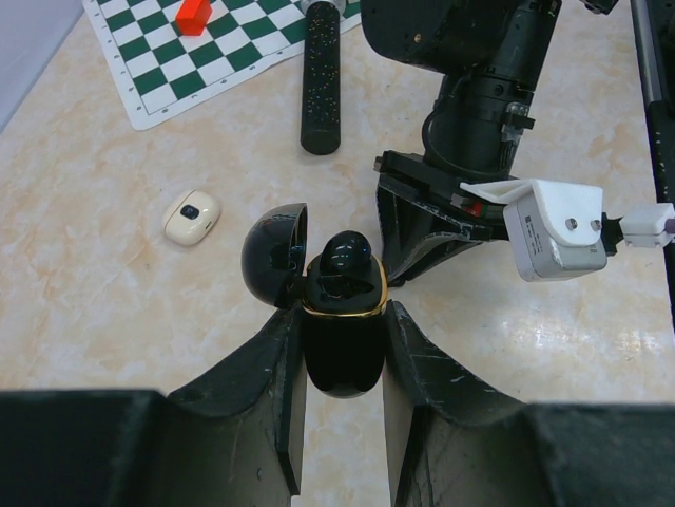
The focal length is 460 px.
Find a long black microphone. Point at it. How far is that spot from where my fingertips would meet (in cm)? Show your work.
Where the fingertips would meet: pixel (343, 313), depth: about 14.9 cm
Long black microphone: pixel (319, 134), depth: about 42.9 cm
Ahead = object depth - fingertip depth = 42.9 - 14.9 = 28.0 cm
Right of the fingertips: about -2.3 cm
Down from the fingertips: about -13.1 cm
Distance = sqrt(ahead^2 + right^2 + down^2) = sqrt(28.0^2 + (-2.3)^2 + (-13.1)^2) = 31.0 cm
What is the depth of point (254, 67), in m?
0.530
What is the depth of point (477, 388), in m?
0.080
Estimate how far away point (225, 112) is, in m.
0.504
